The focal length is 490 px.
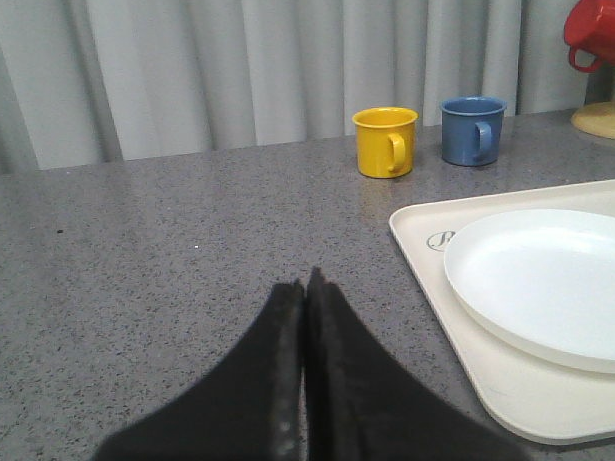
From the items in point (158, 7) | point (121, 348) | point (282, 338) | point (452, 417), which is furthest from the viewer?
point (158, 7)

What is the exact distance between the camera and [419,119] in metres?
0.750

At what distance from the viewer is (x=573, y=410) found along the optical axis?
0.280 m

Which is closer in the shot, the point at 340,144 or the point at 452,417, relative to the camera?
the point at 452,417

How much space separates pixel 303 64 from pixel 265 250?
34.5 centimetres

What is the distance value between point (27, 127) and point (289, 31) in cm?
38.5

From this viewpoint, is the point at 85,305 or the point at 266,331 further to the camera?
the point at 85,305

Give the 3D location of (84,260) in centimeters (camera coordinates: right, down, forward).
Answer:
(-21.2, 2.8, 47.2)

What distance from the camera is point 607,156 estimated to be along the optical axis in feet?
1.915

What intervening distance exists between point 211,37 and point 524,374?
0.567 metres

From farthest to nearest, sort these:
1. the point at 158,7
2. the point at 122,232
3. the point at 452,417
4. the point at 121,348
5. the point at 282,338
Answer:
the point at 158,7, the point at 122,232, the point at 121,348, the point at 282,338, the point at 452,417

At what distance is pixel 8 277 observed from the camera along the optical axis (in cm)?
45.9

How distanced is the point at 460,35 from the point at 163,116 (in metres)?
0.436

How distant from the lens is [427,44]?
694 mm

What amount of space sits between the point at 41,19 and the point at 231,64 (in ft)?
0.798

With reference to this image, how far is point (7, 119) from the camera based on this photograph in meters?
0.691

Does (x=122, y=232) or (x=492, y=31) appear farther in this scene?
(x=492, y=31)

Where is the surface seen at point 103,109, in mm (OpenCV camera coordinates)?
(-291, -173, 697)

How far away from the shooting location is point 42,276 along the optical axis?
1.494 feet

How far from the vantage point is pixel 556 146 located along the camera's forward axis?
0.625 metres

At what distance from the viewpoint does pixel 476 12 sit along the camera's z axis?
688 millimetres

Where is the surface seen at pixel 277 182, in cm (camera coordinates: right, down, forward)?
(-3.7, -5.9, 60.1)

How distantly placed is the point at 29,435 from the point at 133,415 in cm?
6.1
